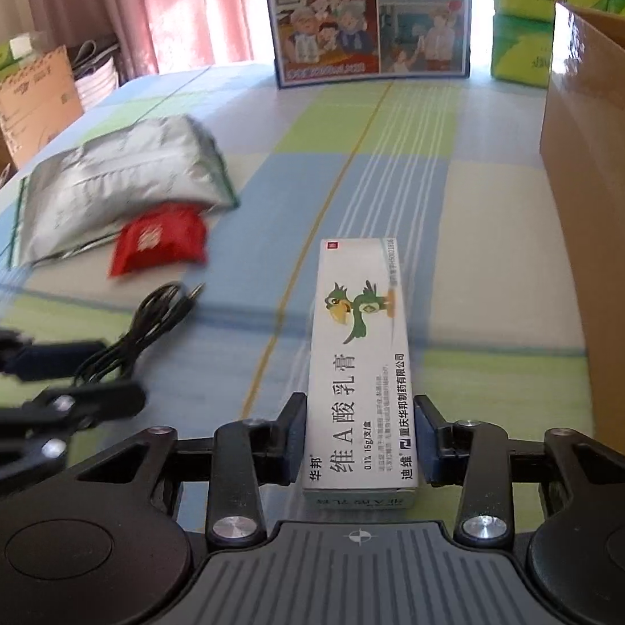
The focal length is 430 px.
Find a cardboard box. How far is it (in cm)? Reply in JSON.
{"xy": [361, 454], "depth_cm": 12.0}
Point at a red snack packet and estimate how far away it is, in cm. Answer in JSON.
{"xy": [171, 233], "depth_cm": 24.2}
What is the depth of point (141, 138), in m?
0.26
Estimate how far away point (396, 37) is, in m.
0.40
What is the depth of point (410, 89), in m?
0.42
